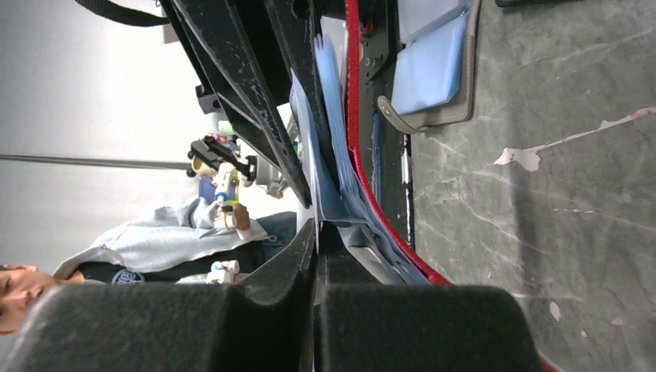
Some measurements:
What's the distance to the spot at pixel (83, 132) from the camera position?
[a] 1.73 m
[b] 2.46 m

b

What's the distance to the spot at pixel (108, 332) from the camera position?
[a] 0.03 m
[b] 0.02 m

a

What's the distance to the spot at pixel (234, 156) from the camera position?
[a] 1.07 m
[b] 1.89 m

a

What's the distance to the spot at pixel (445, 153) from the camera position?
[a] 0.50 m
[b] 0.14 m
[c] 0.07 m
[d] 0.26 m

d

